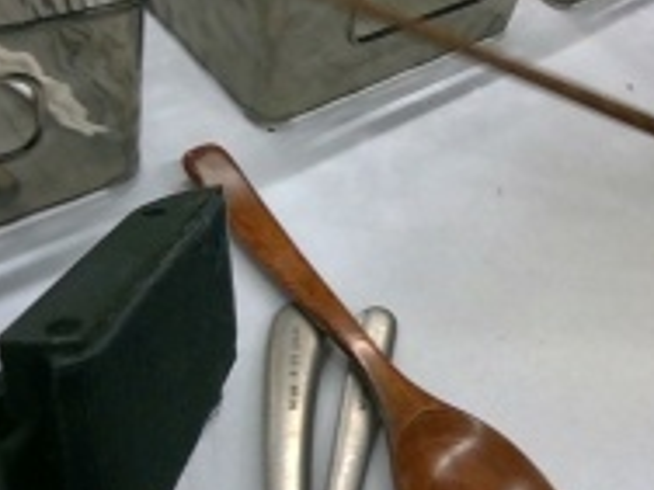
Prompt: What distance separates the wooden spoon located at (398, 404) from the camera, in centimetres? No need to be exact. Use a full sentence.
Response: Relative to the camera, the wooden spoon located at (398, 404) sits at a depth of 22cm.

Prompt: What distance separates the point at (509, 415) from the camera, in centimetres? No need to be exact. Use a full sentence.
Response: Relative to the camera, the point at (509, 415) sits at a depth of 24cm.

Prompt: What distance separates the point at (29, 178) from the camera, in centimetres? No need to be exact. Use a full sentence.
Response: Relative to the camera, the point at (29, 178) sits at a depth of 24cm.

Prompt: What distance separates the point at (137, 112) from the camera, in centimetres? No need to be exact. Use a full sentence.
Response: Relative to the camera, the point at (137, 112) sits at a depth of 25cm.

